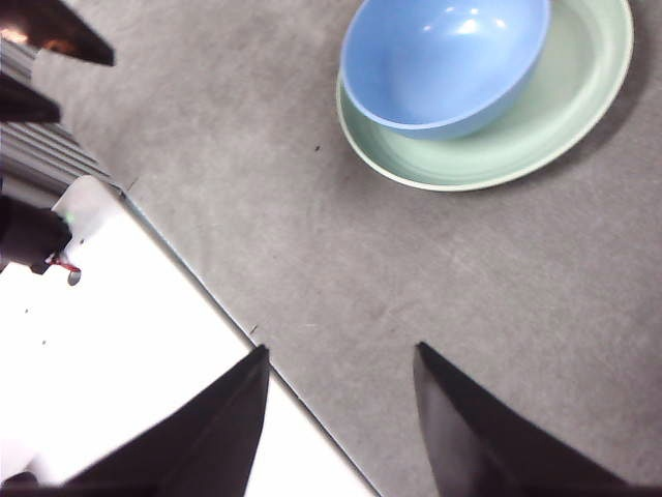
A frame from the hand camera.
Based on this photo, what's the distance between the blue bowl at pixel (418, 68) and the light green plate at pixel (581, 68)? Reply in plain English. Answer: They're about 11.6 centimetres apart.
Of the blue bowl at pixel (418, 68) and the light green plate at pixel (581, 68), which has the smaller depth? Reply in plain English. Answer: the light green plate
